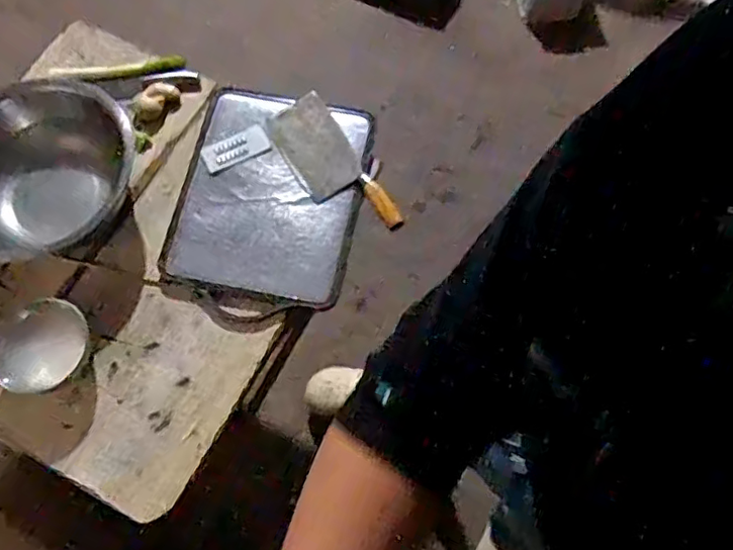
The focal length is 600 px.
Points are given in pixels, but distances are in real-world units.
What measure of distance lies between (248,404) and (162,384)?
5.39 inches

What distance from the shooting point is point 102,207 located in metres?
1.006

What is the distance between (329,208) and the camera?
3.284 ft

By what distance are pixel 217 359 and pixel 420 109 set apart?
1026 millimetres

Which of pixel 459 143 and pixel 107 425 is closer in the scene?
pixel 107 425

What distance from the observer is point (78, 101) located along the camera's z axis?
989mm

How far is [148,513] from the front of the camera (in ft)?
2.804

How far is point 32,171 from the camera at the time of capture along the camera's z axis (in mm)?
970

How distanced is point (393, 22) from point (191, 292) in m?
1.103

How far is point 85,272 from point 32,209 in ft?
0.430

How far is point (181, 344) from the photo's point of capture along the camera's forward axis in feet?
3.121

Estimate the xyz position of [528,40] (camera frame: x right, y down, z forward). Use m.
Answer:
(0.486, -0.704, 1.819)

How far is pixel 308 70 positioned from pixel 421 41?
1.108 feet

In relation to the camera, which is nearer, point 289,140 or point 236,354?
point 236,354

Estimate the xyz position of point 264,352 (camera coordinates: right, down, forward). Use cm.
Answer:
(-16.1, 12.2, 94.2)

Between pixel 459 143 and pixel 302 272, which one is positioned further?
pixel 459 143

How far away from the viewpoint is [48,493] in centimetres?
102.3

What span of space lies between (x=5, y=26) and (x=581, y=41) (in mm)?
1637

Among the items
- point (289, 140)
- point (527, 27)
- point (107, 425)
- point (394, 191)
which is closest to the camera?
point (107, 425)

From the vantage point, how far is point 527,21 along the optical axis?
179.8 centimetres

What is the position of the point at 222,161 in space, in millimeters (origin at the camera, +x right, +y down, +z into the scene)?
(-245, -194, 1023)

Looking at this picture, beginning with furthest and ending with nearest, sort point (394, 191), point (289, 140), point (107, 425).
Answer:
1. point (394, 191)
2. point (289, 140)
3. point (107, 425)

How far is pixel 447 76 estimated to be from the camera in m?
1.733
